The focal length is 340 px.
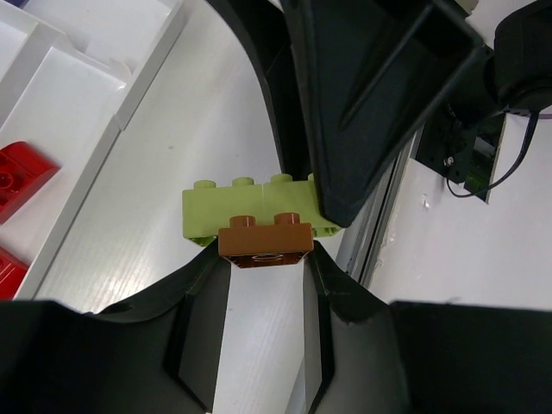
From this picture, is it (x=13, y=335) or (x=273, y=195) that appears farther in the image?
(x=273, y=195)

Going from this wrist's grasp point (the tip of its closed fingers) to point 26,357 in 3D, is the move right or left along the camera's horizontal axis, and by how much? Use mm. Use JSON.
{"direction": "left", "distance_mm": 20}

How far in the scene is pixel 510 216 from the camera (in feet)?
1.425

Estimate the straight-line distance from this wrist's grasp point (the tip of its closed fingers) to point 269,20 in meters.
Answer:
0.103

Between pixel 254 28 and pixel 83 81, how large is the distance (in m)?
0.217

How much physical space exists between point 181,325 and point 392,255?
32.9 cm

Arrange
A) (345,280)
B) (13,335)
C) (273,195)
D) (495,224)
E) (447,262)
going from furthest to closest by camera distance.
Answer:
1. (495,224)
2. (447,262)
3. (273,195)
4. (345,280)
5. (13,335)

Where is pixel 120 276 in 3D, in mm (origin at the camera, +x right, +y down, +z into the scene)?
(-134, 57, 289)

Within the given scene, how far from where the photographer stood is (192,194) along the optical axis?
0.133 m

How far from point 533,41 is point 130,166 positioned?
1.223 ft

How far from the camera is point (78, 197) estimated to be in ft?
0.916

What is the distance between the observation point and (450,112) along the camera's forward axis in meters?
0.404

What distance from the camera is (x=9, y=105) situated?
0.891ft

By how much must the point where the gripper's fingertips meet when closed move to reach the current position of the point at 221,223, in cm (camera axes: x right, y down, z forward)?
(-1.5, -1.1, -2.0)

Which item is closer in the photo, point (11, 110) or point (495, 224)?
point (11, 110)

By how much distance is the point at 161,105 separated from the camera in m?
0.316

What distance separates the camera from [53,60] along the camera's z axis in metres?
0.289

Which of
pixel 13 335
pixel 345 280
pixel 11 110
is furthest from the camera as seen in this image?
pixel 11 110

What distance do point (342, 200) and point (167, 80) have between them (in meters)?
0.262

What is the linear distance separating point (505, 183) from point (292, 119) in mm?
405

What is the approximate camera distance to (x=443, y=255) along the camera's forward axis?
1.288ft

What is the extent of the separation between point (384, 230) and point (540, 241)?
248mm

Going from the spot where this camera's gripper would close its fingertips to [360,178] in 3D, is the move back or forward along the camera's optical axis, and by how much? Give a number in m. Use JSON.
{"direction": "back", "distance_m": 0.026}

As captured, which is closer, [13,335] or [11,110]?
[13,335]

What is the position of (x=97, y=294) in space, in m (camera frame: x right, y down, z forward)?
(-0.150, 0.071, 0.282)

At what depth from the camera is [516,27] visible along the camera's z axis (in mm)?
309

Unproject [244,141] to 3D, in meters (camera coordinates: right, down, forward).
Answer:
(-0.031, -0.068, 0.338)
